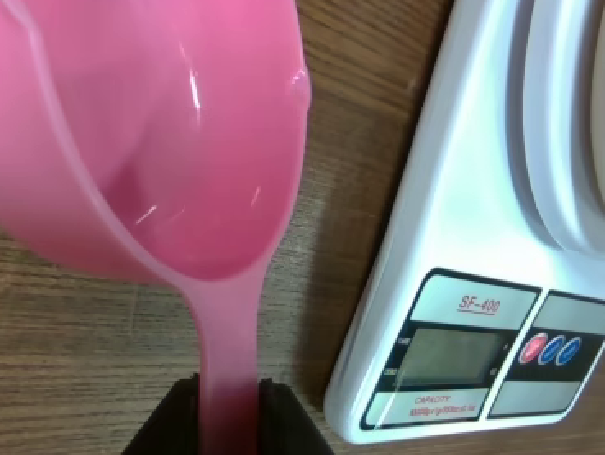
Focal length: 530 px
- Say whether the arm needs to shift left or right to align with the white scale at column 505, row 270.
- Right.
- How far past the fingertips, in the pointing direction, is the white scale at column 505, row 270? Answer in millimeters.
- 77 millimeters.
